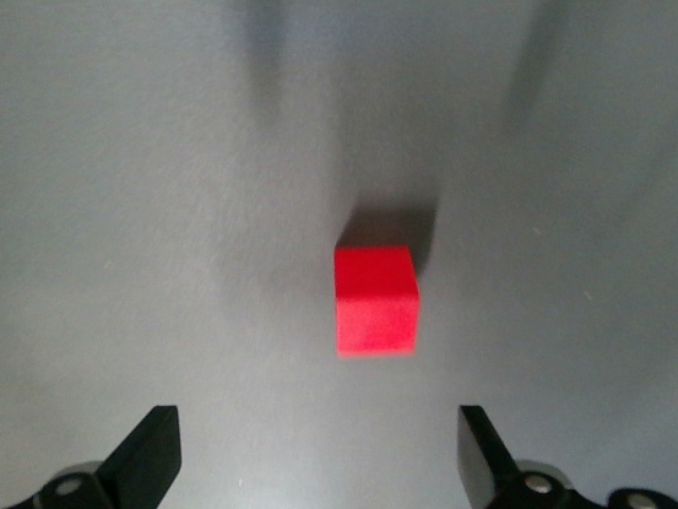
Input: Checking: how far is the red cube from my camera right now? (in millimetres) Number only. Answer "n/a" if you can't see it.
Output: 187
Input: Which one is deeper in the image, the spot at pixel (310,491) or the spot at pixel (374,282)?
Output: spot at pixel (310,491)
